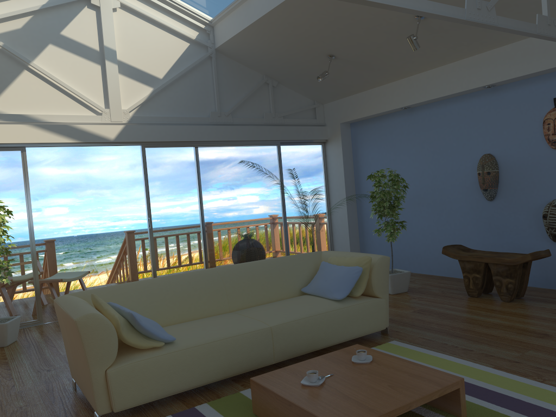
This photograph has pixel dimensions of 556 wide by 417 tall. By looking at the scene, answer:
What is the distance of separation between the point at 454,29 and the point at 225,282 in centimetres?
344

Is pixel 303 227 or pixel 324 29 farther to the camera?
pixel 303 227

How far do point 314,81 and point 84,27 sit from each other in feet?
9.95

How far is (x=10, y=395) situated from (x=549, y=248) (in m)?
5.01

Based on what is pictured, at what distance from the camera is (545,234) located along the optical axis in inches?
197

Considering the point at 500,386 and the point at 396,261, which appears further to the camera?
the point at 396,261

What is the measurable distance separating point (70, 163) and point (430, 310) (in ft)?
32.3

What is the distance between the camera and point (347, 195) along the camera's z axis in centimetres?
728

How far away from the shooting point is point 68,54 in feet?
18.3

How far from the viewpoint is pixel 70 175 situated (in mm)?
11663

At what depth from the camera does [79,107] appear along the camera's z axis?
562 cm

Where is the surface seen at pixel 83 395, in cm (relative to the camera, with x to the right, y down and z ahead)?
(-129, 124, 319)

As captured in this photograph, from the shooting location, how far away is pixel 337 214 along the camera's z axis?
746 cm

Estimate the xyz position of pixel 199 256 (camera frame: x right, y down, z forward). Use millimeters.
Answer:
(-1037, 635, 6362)

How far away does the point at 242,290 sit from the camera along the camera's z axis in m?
3.88

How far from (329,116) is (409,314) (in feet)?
12.5

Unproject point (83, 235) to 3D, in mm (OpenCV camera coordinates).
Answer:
(-4752, 671, 11788)

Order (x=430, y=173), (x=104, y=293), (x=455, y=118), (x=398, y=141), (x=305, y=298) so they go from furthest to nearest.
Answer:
(x=398, y=141) → (x=430, y=173) → (x=455, y=118) → (x=305, y=298) → (x=104, y=293)

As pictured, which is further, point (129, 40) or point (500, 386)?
point (129, 40)

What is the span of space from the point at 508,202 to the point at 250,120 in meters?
3.50

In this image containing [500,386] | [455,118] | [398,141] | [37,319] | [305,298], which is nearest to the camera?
[500,386]

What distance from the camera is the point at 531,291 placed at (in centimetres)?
495

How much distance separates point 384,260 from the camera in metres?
3.90
